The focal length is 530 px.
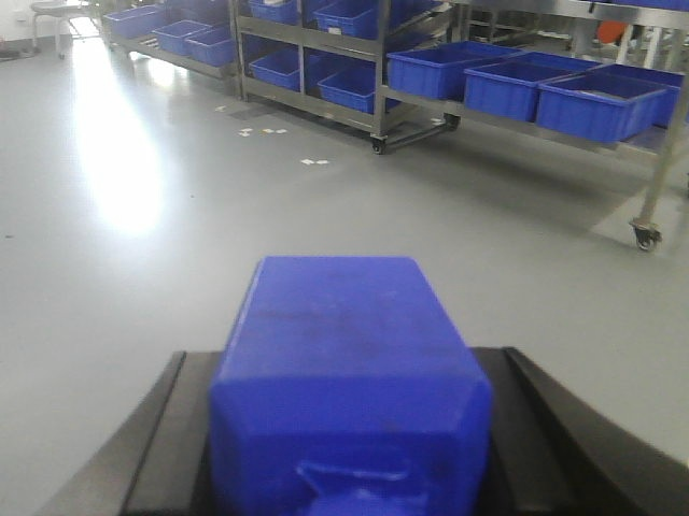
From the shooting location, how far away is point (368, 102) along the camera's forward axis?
9.858ft

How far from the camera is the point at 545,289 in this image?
6.012 ft

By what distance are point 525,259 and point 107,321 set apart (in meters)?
1.472

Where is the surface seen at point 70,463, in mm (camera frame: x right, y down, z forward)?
(-612, 506, 1210)

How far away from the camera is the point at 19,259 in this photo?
1.980 m

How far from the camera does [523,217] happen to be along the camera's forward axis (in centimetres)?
229.5

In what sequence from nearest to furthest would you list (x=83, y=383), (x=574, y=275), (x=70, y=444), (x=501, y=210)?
(x=70, y=444) < (x=83, y=383) < (x=574, y=275) < (x=501, y=210)

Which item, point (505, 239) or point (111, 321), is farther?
point (505, 239)

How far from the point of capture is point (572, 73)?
2.332 m

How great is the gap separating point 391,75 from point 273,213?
1017 mm

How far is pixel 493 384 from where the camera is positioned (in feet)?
0.328

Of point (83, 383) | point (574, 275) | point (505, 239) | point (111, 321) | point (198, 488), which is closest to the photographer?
point (198, 488)

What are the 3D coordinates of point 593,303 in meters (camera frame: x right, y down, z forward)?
(0.831, 0.210, 1.767)

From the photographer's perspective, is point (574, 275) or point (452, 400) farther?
point (574, 275)

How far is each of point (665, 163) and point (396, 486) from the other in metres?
2.204

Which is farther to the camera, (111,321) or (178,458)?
(111,321)

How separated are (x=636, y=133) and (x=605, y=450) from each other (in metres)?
2.323

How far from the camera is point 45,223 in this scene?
7.316 feet

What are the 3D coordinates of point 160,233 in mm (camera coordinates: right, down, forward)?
(-733, -26, 2158)

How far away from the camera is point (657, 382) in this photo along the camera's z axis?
1454 mm

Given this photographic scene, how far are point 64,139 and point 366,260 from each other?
3.436 meters

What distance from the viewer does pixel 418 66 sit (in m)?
2.591

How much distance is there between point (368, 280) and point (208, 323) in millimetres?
1618
